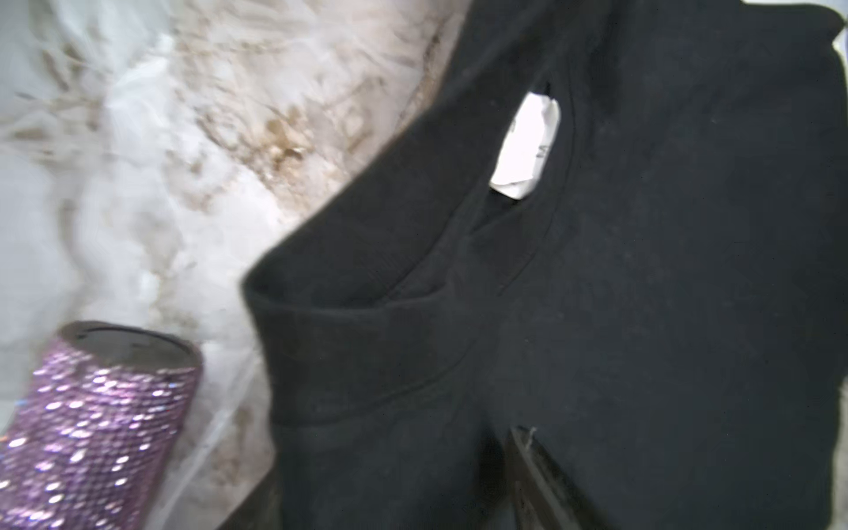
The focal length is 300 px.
The side offset from the fingertips to the glittery pink-handled microphone works out to 9 cm left.
Along its own axes, the gripper should go toward the black t-shirt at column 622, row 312 by 7 cm right and 3 cm up.
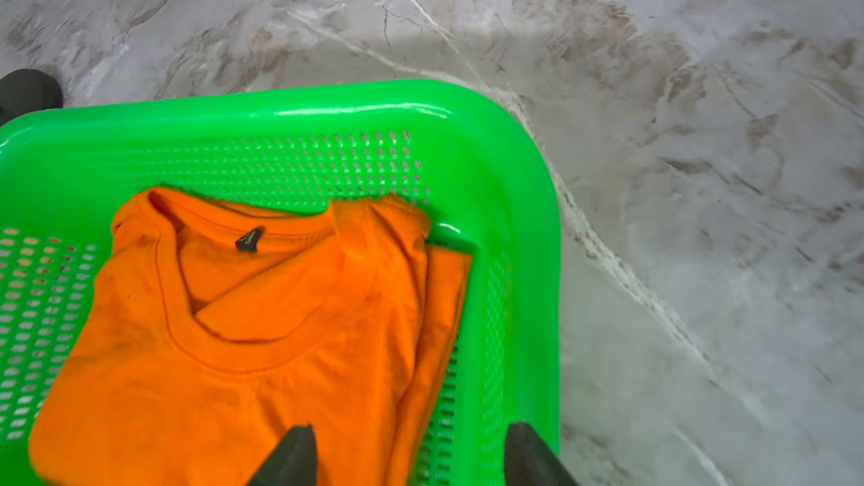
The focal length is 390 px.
The side offset from the fingertips to the orange t-shirt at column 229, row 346 works out to 11 cm left.
